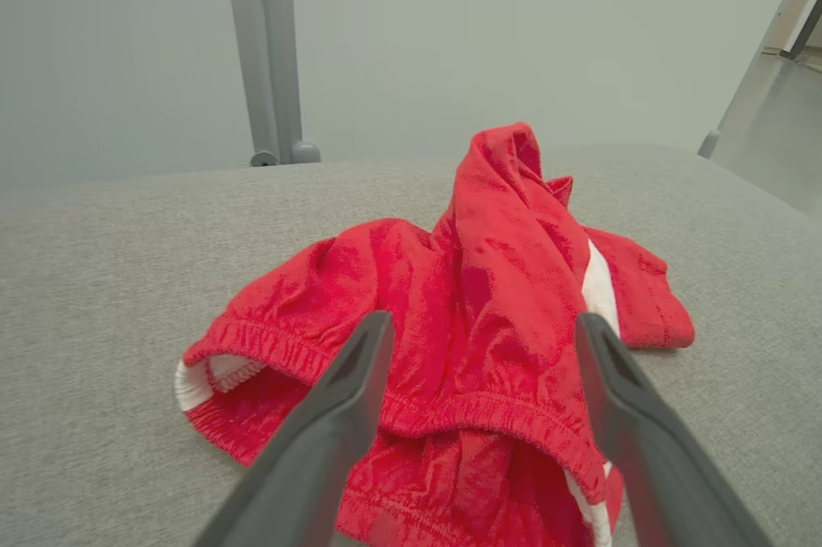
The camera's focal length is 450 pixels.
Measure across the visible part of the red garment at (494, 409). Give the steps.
Physical size ≈ 17.9 cm
Endpoints: (325, 240), (612, 527)
Size in the image = √((612 - 325)² + (527 - 240)²) = 406 px
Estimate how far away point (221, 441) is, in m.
0.174
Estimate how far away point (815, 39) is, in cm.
382.2
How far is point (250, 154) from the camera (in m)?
0.637
